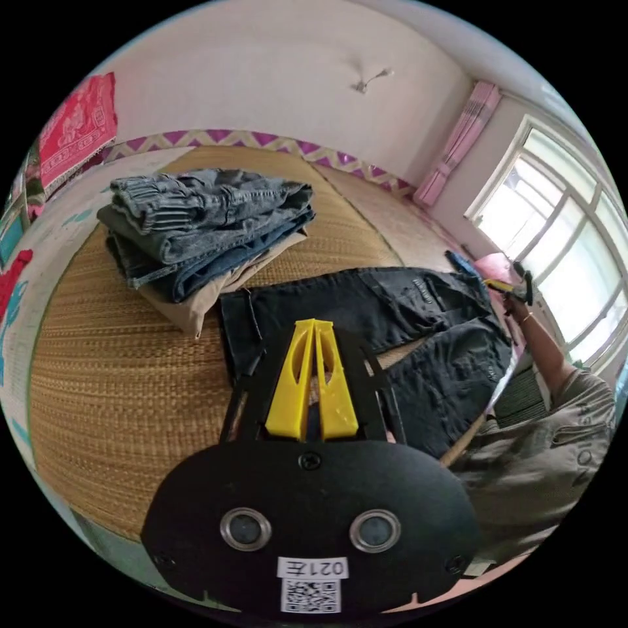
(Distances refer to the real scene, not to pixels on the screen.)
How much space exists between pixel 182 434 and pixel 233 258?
311mm

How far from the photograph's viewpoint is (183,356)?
250 mm

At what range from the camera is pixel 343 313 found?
1.341ft

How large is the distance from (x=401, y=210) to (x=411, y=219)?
6.03 inches

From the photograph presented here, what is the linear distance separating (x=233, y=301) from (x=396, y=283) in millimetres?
486

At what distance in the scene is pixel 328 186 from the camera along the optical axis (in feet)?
3.544

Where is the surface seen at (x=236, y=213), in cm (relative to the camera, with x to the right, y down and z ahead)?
(-13.8, -18.5, 27.4)

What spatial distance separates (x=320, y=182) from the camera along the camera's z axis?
107.4 cm

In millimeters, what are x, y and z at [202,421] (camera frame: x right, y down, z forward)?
(-160, 144, 208)

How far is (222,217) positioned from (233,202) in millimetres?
31

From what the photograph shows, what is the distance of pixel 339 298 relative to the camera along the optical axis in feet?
1.404

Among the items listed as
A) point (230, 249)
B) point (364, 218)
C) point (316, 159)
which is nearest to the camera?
point (230, 249)

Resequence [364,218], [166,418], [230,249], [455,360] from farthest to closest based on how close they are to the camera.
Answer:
1. [364,218]
2. [455,360]
3. [230,249]
4. [166,418]

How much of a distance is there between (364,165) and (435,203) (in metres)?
1.194

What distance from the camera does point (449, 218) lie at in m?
1.940

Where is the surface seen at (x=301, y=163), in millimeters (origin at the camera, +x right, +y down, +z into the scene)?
(-139, -1507, 1400)

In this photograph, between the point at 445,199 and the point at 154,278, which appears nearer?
the point at 154,278

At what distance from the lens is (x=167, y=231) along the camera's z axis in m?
0.179

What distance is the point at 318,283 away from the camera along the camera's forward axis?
433 mm

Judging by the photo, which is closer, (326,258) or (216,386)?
(216,386)

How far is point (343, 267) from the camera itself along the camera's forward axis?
20.26 inches

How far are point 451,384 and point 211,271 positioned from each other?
0.622 metres

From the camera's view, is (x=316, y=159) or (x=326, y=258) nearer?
(x=326, y=258)
